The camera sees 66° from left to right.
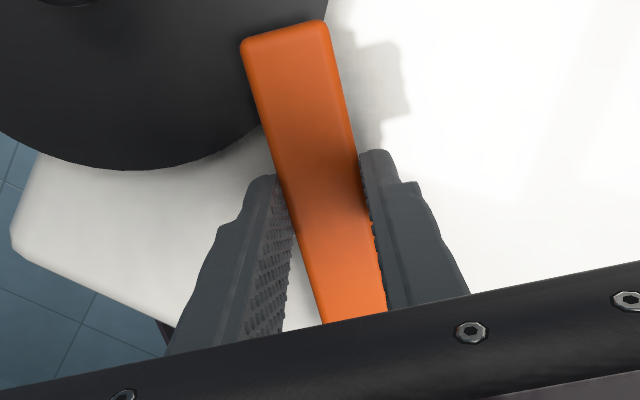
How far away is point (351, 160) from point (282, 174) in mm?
25

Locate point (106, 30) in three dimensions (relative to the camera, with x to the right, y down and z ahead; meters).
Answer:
(-0.074, -0.059, 0.173)

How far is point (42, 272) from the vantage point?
1.267m

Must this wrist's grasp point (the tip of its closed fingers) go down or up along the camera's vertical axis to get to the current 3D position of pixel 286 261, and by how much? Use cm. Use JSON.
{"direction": "down", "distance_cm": 2.3}

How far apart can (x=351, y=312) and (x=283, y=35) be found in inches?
4.27

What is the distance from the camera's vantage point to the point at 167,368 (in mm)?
76

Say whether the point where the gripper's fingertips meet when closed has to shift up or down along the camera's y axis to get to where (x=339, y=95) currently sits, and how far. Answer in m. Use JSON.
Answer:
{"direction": "up", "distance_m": 0.032}

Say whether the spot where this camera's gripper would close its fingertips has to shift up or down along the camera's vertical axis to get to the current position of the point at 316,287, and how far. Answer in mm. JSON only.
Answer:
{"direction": "down", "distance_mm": 37}

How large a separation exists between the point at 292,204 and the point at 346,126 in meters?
0.035

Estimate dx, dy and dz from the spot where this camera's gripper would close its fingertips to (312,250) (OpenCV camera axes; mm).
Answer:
(-5, 22, 2)

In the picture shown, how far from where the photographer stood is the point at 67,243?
220 mm

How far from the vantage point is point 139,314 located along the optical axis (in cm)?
131.8

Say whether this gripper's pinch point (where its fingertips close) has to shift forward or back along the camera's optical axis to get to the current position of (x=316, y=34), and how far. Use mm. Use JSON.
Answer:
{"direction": "back", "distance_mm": 29}

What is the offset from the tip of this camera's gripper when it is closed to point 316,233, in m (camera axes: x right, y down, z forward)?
(-0.003, 0.015, -0.001)

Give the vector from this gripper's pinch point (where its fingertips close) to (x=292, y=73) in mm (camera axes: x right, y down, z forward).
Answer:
(-11, -38, -24)

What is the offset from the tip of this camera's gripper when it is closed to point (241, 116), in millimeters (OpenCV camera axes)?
(-32, -29, 2)

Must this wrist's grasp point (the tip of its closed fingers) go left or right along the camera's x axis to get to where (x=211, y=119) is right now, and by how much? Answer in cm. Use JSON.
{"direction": "left", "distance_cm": 4.3}

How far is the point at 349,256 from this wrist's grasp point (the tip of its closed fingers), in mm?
26

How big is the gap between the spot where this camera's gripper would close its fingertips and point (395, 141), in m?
0.038

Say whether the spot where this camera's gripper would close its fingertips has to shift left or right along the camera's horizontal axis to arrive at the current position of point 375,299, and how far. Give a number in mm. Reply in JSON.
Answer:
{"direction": "right", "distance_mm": 20}
